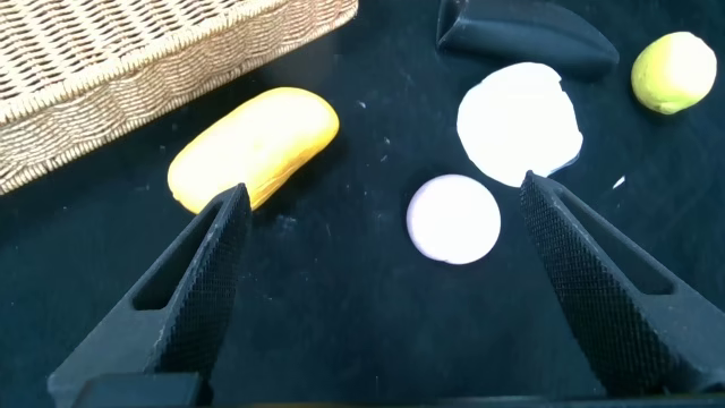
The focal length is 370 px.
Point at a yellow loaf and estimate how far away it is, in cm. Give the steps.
Position in the image: (263, 141)
Edges: (187, 208), (313, 94)
Size in pixels = √((313 − 187)² + (208 − 94)²) = 170 px
Actual size ≈ 11.1 cm
Distance = focal length × actual size ÷ size in pixels = 370 × 11.1 ÷ 170 = 24.2 cm
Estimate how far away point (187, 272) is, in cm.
8.5
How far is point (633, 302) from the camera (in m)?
0.08
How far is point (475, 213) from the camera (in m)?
0.27
